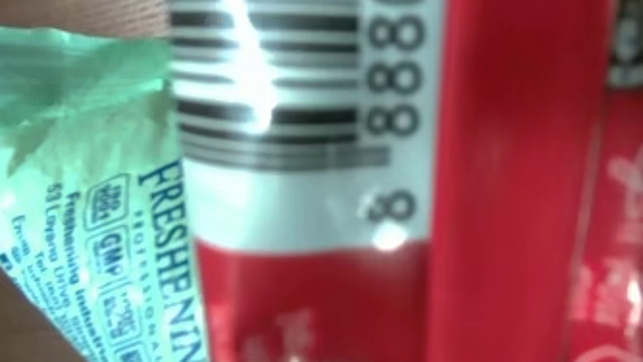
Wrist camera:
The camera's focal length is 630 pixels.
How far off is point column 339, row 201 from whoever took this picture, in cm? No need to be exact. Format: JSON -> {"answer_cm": 6}
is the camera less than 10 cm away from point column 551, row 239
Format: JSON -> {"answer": true}
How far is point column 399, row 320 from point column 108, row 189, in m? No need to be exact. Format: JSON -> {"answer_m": 0.07}
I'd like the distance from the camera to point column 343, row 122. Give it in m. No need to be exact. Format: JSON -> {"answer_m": 0.06}
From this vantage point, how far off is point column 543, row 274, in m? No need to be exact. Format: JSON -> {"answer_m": 0.06}
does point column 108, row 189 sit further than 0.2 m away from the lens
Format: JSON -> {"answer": false}
